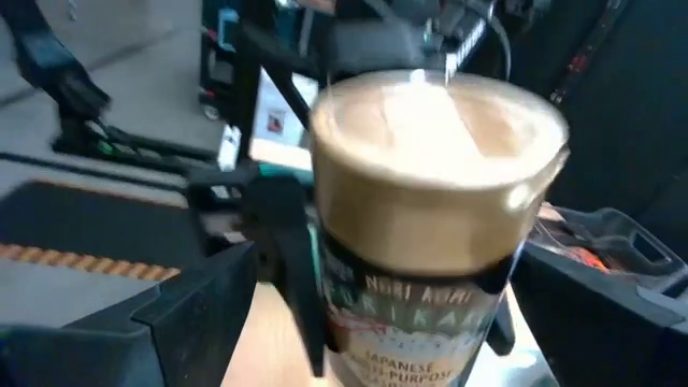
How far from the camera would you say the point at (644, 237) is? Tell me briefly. The distance between the lens and the point at (644, 237) is 624 millimeters.
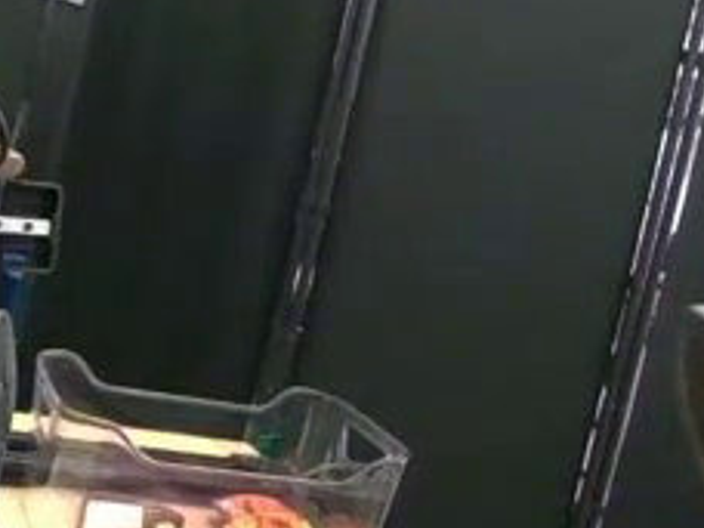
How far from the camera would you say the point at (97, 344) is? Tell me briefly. The distance between the lens and the point at (97, 344) is 1659 millimeters.
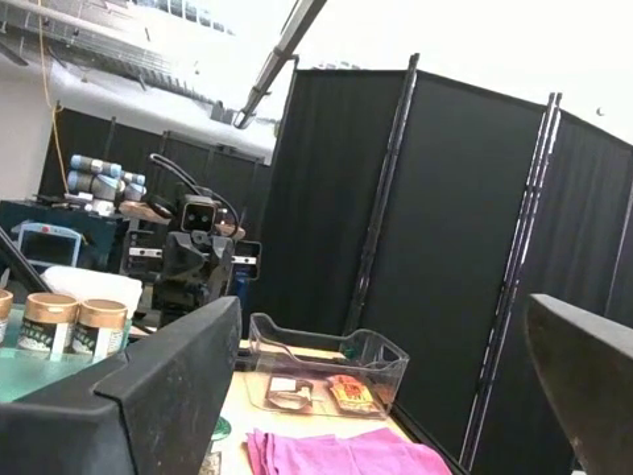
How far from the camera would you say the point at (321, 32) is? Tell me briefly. The distance between the lens and the point at (321, 32) is 3627 millimeters.
